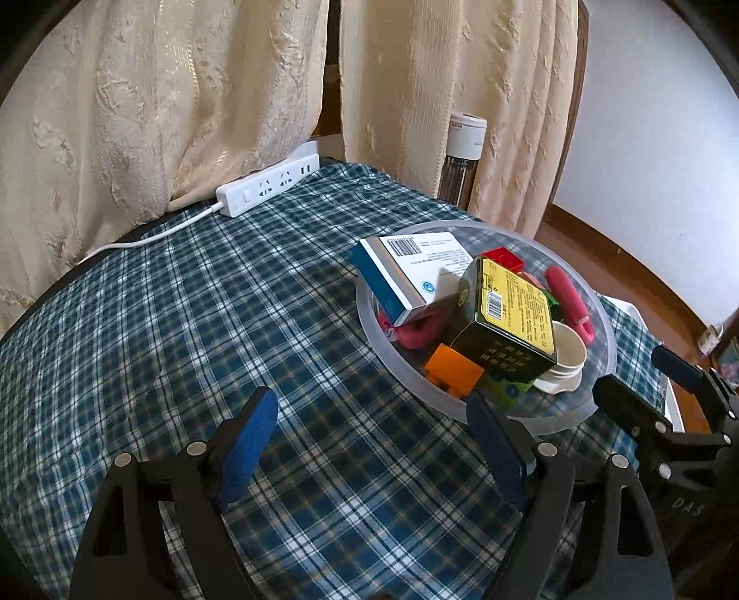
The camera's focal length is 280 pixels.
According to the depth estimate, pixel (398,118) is 1.5 feet from the camera.
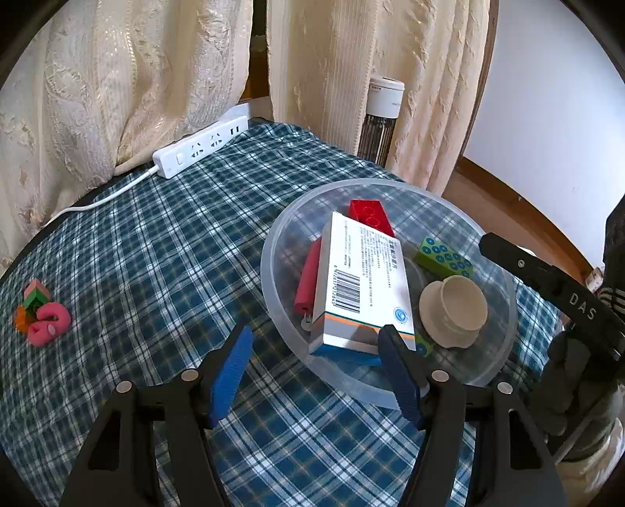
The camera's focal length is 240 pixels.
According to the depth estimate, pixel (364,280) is 0.5 feet from the camera.
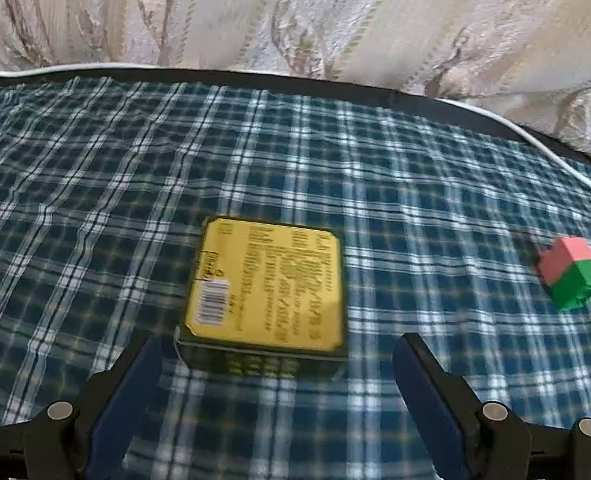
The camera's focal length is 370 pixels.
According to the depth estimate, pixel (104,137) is 0.8 feet from the camera.
